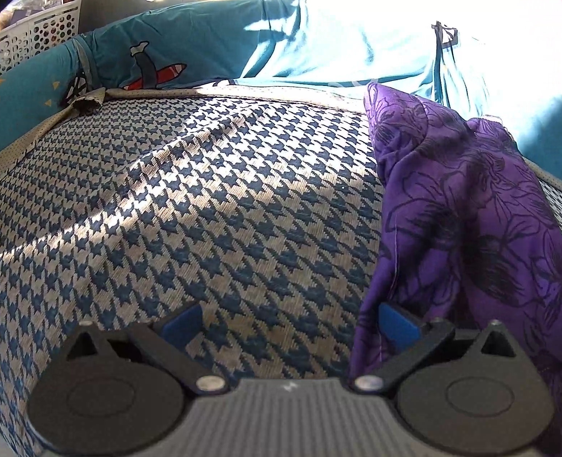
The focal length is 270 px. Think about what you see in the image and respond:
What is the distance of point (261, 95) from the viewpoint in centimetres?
36.4

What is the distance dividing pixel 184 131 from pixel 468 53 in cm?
44.0

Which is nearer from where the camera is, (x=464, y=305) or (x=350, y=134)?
(x=464, y=305)

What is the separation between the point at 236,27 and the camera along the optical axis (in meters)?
0.347

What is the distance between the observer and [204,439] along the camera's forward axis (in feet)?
0.138

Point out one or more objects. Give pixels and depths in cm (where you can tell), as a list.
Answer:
- white perforated basket (35, 31)
- bare mat (175, 208): 21.5 cm

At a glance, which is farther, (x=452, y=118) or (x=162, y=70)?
(x=162, y=70)

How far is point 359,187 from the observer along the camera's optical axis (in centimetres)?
23.8

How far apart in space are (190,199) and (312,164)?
0.394 ft

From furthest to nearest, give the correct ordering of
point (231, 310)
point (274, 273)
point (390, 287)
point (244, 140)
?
point (244, 140), point (274, 273), point (231, 310), point (390, 287)

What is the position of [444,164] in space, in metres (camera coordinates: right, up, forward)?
(0.129, 0.052, 0.180)

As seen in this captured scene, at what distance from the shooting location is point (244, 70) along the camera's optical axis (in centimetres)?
38.5

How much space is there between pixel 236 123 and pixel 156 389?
0.975 feet

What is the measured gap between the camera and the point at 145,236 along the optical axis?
0.633 ft

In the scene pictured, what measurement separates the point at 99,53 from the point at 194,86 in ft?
0.945

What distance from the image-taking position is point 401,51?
0.312m

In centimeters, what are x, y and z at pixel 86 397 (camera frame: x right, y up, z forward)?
(-5.1, -4.2, 4.5)

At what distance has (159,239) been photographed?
0.193 metres
